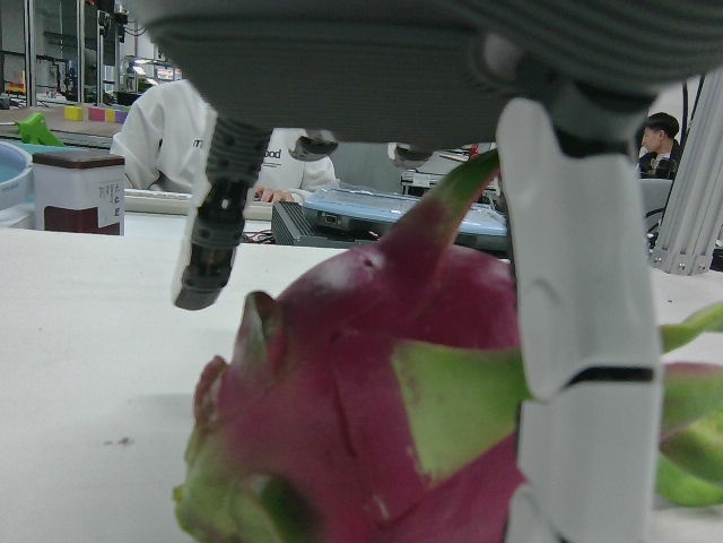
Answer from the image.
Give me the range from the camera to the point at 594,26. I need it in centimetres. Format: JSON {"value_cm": 6.2}
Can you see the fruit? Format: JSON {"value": true}
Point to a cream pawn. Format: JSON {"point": null}
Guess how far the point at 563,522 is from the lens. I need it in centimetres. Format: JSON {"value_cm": 6.7}
